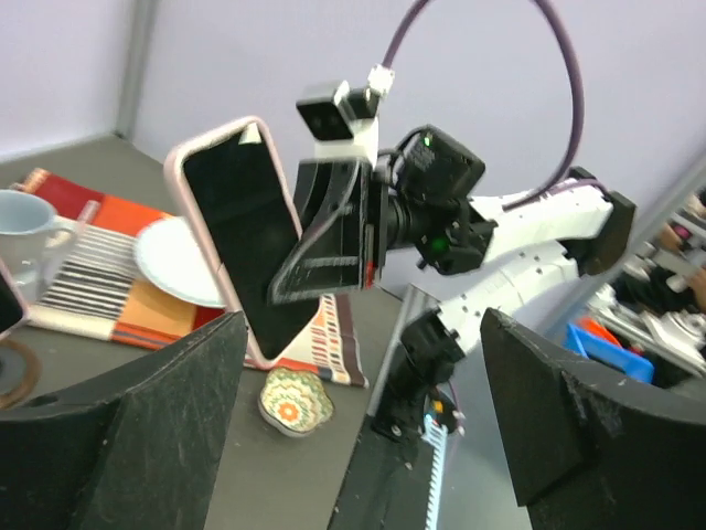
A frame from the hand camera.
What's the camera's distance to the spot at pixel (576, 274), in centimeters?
57.9 centimeters

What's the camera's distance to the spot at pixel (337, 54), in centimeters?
77.1 centimeters

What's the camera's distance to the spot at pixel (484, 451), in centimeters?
66.9 centimeters

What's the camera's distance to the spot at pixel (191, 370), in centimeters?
10.5 centimeters

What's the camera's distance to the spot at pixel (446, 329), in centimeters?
59.9 centimeters

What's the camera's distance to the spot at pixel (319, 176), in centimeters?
33.5 centimeters

